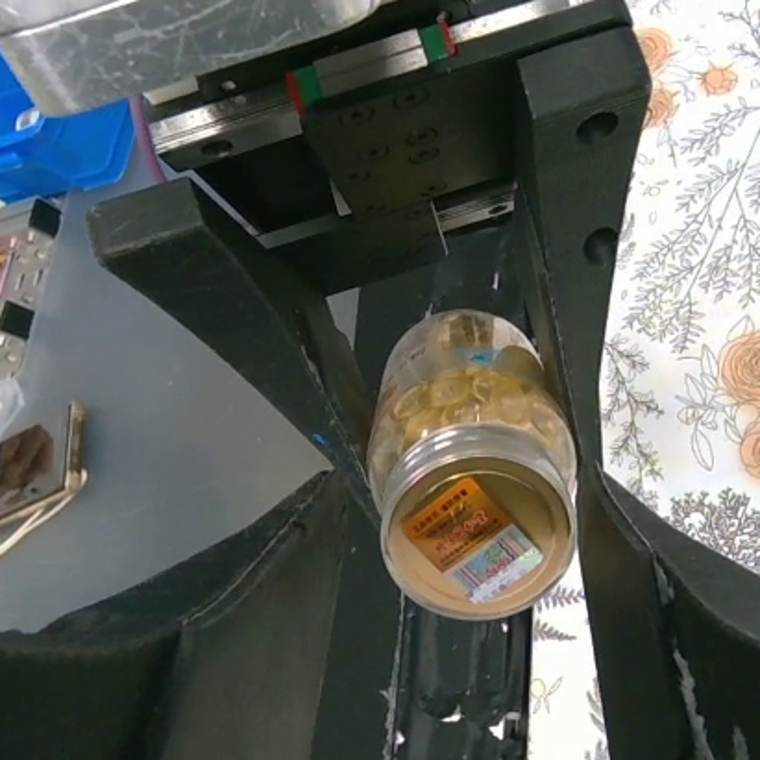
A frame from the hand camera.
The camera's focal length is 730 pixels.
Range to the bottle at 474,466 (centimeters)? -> 14.2cm
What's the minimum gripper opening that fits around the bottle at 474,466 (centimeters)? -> 4.8cm
